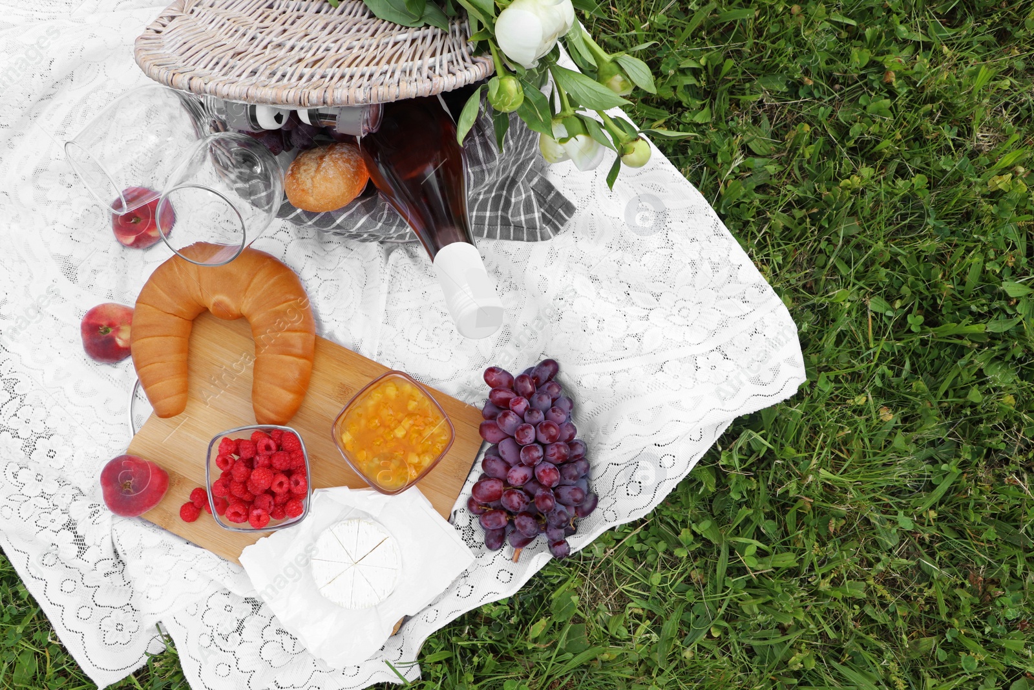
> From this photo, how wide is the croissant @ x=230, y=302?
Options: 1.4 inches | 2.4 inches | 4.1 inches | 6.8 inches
6.8 inches
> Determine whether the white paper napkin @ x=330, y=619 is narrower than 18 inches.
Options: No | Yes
Yes
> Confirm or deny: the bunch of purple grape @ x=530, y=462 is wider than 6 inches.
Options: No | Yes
No
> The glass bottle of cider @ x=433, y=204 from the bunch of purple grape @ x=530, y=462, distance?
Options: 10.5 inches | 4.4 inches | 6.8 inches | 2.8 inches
10.5 inches
